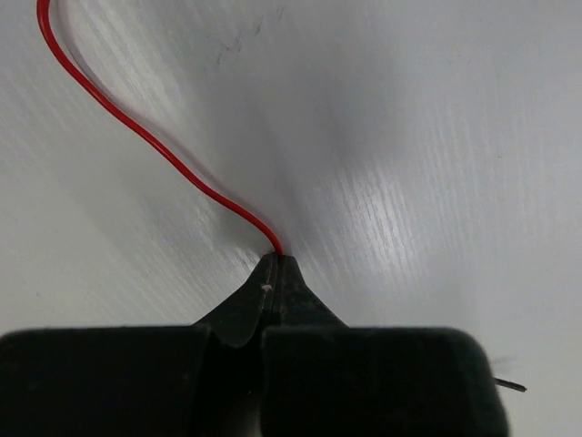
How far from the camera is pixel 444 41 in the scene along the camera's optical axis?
0.111m

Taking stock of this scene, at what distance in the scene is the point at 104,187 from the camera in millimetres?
129

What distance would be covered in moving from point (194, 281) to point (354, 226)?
71mm

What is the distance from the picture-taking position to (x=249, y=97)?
0.117 meters

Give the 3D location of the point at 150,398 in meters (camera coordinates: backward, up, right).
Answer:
(-0.030, -0.015, -0.012)

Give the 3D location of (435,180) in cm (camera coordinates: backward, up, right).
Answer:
(-13.3, 1.6, 5.3)

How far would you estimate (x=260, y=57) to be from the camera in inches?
4.37

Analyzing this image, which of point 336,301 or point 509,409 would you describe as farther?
point 509,409

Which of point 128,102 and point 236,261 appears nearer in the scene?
point 128,102

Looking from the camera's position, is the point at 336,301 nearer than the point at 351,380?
No

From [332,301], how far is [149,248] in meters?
0.081

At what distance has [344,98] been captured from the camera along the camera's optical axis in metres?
0.118

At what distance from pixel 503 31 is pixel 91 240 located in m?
0.163

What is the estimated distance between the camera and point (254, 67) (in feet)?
0.368

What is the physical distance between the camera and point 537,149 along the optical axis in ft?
0.423

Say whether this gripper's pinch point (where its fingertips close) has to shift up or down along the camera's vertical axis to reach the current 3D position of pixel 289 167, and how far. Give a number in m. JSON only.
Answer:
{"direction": "up", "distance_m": 0.037}

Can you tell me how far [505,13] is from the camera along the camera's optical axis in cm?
10.8

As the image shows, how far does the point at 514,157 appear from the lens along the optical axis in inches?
5.12

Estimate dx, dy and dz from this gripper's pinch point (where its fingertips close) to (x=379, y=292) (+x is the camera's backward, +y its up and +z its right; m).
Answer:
(-0.009, -0.015, 0.044)

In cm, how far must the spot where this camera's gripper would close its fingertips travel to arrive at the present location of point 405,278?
5.5

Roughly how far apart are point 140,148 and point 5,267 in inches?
3.18

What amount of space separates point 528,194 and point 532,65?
0.048m

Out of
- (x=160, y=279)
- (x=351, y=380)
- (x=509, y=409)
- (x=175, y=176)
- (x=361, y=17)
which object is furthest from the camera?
(x=509, y=409)

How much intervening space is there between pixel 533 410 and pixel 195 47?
25.4 cm

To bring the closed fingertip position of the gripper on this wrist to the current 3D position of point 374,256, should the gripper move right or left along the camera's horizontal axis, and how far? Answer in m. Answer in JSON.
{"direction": "right", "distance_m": 0.040}

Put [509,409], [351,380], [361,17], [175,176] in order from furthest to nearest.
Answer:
[509,409] → [175,176] → [361,17] → [351,380]

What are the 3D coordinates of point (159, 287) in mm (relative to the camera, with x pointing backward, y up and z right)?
(-152, -27, -57)
